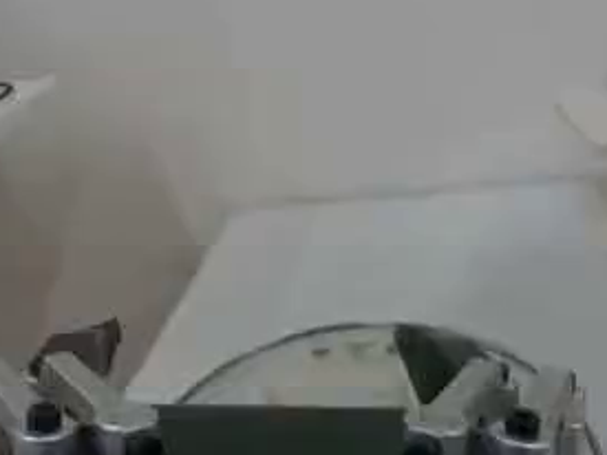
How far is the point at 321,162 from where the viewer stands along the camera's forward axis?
820 millimetres

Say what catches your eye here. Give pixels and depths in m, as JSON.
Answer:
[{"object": "cover", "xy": [376, 369], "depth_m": 0.536}]

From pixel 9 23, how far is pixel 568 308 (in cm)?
68.1

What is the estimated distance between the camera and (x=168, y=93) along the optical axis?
2.710 feet

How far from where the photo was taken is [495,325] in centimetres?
57.5

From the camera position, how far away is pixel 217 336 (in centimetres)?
63.0

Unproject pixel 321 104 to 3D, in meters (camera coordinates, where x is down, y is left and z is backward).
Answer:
(-0.134, -0.017, -0.790)

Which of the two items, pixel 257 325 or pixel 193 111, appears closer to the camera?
pixel 257 325

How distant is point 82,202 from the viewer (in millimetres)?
926

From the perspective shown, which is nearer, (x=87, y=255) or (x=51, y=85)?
(x=51, y=85)

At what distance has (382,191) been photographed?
815mm

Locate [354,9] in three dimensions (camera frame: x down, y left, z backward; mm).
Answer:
(-222, -50, -734)

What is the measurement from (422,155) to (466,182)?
0.053 meters

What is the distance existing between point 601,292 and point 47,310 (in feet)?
2.440

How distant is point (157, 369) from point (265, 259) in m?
0.178

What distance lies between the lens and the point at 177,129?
0.845m

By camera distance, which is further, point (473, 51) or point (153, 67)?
point (153, 67)

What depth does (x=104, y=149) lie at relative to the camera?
881 mm
